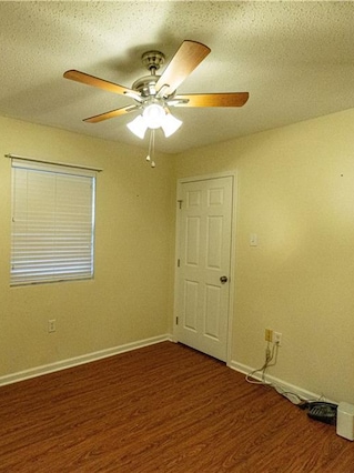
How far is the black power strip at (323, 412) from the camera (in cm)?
233.8
